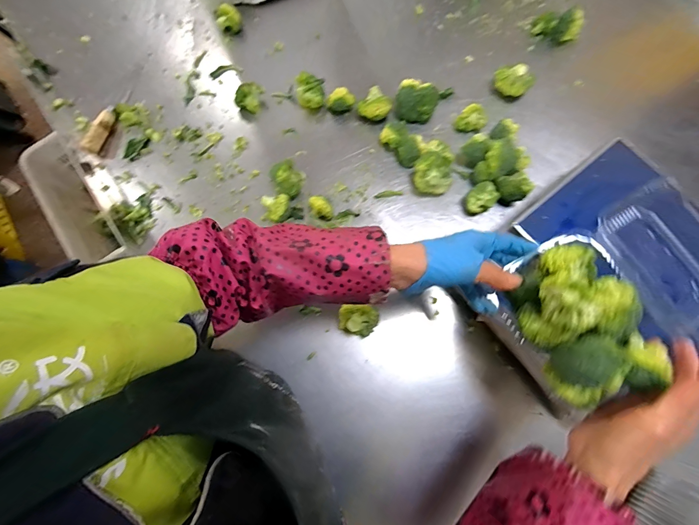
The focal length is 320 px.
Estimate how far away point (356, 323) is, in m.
0.465
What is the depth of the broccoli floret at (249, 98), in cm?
58.7
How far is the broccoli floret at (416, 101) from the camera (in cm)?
57.4
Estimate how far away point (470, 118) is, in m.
0.548
